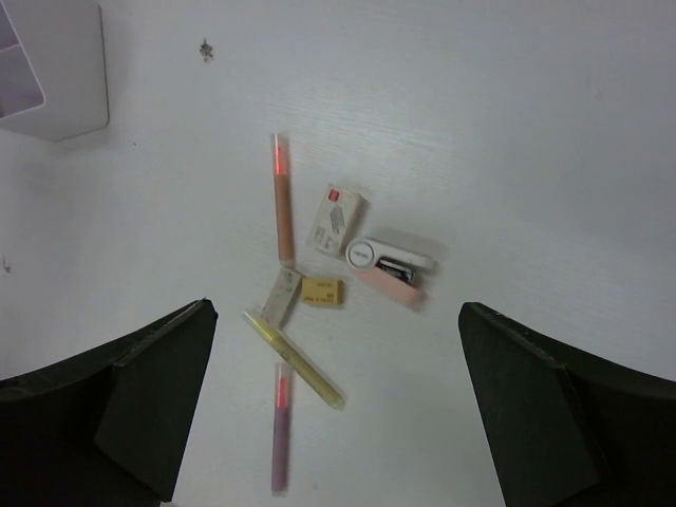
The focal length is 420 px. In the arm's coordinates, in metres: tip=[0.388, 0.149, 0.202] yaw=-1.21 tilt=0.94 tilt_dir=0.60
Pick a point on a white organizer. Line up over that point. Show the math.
White organizer: at (53, 63)
Spot straight below the gripper: (409, 288)
Offset right in the picture ≈ -0.322 m
Offset up in the picture ≈ 0.211 m
Picture right, in the arm's axes = (cos(yaw), sin(yaw)) = (cos(-1.21), sin(-1.21)) = (0.353, -0.936)
Picture up, in the arm's axes = (-sin(yaw), cos(yaw)) = (0.936, 0.353)
Move = offset right × picture right + offset up × picture up = -0.322 × (0.353, -0.936) + 0.211 × (0.936, 0.353) = (0.084, 0.376) m
Goal = tip + move = (0.388, 0.149) + (0.084, 0.376) = (0.472, 0.525) m
Length of the move = √(0.084² + 0.376²) = 0.385 m
Lined up already (within 0.02 m)? 0.385 ≥ 0.02, so no
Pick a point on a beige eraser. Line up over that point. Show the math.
Beige eraser: at (320, 290)
Spot straight below the gripper: (409, 288)
Offset right in the picture ≈ -0.076 m
Offset up in the picture ≈ -0.002 m
Picture right, in the arm's axes = (cos(yaw), sin(yaw)) = (cos(-1.21), sin(-1.21)) = (0.353, -0.936)
Picture up, in the arm's axes = (-sin(yaw), cos(yaw)) = (0.936, 0.353)
Move = offset right × picture right + offset up × picture up = -0.076 × (0.353, -0.936) + (-0.002) × (0.936, 0.353) = (-0.029, 0.070) m
Goal = tip + move = (0.388, 0.149) + (-0.029, 0.070) = (0.359, 0.219) m
Length of the move = √((-0.029)² + 0.070²) = 0.076 m
Lined up already (within 0.02 m)? 0.076 ≥ 0.02, so no
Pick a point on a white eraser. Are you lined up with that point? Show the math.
White eraser: at (334, 221)
Spot straight below the gripper: (409, 288)
Offset right in the picture ≈ -0.061 m
Offset up in the picture ≈ 0.055 m
Picture right, in the arm's axes = (cos(yaw), sin(yaw)) = (cos(-1.21), sin(-1.21)) = (0.353, -0.936)
Picture up, in the arm's axes = (-sin(yaw), cos(yaw)) = (0.936, 0.353)
Move = offset right × picture right + offset up × picture up = -0.061 × (0.353, -0.936) + 0.055 × (0.936, 0.353) = (0.030, 0.077) m
Goal = tip + move = (0.388, 0.149) + (0.030, 0.077) = (0.418, 0.226) m
Length of the move = √(0.030² + 0.077²) = 0.083 m
Lined up (within 0.02 m)? 0.083 ≥ 0.02, so no
